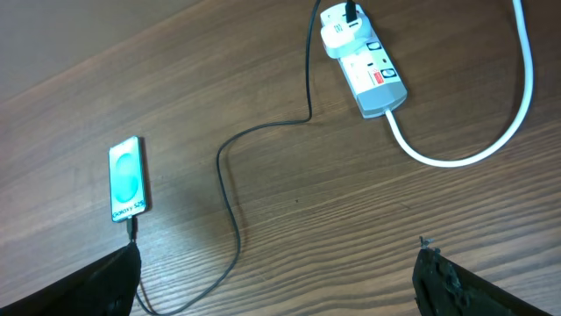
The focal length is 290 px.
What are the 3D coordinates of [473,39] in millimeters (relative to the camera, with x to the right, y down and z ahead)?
(284, -170, 408)

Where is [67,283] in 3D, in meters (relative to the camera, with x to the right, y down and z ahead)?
(-0.049, 0.030, 0.066)

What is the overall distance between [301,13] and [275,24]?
52 millimetres

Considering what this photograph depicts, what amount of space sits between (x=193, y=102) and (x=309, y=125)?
22.8 centimetres

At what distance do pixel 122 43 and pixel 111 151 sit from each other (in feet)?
0.94

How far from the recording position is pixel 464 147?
36.0 cm

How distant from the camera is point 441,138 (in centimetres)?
37.3

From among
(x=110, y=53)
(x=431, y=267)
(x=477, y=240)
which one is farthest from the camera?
(x=110, y=53)

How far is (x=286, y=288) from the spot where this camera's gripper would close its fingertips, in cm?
29.8

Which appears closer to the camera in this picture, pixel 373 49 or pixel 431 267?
pixel 431 267

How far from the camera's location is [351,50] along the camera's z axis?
0.42 m

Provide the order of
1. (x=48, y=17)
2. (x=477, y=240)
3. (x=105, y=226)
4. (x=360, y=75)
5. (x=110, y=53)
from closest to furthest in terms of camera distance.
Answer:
(x=477, y=240) < (x=360, y=75) < (x=105, y=226) < (x=48, y=17) < (x=110, y=53)

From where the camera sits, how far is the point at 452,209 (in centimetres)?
33.9

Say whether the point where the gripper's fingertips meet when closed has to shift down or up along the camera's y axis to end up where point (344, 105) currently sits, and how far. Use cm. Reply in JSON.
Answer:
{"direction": "up", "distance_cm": 11.2}

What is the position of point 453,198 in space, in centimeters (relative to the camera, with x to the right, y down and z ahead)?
(21.4, 5.0, 34.3)

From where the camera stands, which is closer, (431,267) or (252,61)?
(431,267)

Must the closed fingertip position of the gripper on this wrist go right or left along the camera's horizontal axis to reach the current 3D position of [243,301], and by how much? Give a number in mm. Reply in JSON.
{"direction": "left", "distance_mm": 45}

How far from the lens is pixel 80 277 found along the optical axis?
0.07m

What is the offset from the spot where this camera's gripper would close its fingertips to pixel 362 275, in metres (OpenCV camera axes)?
(0.103, 0.108, 0.248)

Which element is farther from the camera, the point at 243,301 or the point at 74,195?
the point at 74,195

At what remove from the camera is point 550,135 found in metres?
0.34

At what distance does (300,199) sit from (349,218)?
0.07m

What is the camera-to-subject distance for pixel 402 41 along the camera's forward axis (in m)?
0.44

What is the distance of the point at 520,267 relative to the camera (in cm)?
30.2

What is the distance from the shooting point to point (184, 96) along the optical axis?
533 mm

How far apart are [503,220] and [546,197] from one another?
0.05 meters

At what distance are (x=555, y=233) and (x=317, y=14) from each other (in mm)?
457
